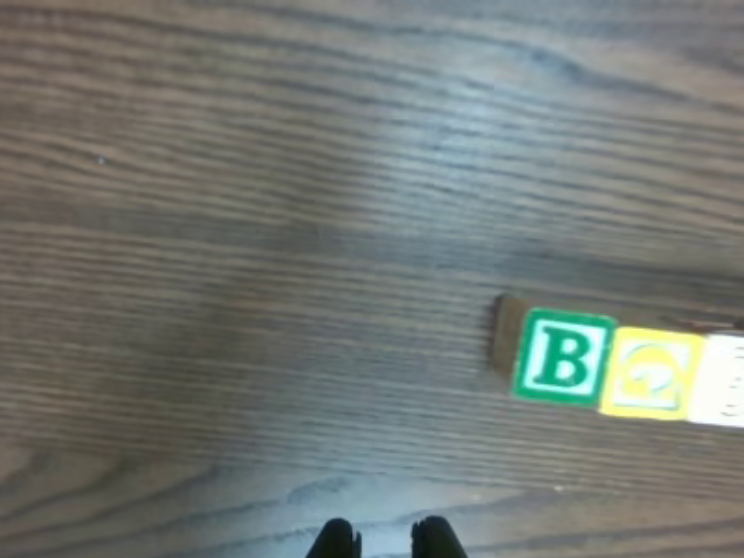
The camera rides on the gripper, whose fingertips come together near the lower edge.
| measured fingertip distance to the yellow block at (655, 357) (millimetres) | 136 |
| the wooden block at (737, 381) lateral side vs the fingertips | right |
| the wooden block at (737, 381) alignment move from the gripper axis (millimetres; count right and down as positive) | (118, 27) |
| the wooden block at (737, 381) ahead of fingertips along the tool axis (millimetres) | 100 |
